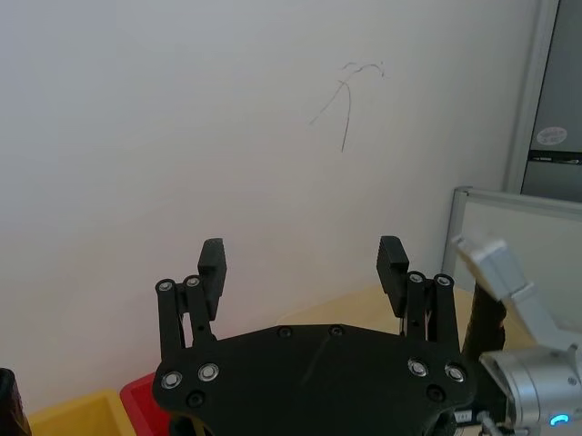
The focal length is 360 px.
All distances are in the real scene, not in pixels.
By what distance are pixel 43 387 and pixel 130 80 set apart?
0.32m

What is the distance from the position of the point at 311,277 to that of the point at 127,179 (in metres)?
0.34

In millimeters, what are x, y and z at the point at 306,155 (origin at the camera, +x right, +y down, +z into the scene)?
(24, -95, 533)

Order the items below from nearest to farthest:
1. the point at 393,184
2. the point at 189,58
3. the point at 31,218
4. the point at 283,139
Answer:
1. the point at 31,218
2. the point at 189,58
3. the point at 283,139
4. the point at 393,184

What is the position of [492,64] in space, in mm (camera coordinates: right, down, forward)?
(470, -359, 823)

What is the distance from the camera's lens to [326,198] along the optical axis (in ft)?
1.94

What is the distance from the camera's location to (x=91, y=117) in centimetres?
34.2

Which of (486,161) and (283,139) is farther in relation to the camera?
(486,161)

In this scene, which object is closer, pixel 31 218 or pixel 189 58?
pixel 31 218

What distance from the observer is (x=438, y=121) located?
731 mm

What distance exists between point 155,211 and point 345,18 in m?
0.38

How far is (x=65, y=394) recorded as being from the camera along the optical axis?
14.57 inches

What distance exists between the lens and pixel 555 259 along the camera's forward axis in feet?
2.36

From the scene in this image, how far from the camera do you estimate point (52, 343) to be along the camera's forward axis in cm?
35.0

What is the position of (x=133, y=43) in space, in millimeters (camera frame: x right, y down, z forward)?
(-155, -174, 350)

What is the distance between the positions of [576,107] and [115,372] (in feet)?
3.89

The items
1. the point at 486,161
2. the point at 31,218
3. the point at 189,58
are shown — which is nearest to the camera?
the point at 31,218

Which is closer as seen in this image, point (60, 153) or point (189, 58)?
point (60, 153)

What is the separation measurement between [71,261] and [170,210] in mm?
114

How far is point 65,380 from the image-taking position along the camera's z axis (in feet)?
1.20

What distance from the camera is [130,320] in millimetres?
402

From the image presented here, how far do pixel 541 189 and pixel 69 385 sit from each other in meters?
1.19

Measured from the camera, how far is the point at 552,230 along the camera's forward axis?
2.339ft
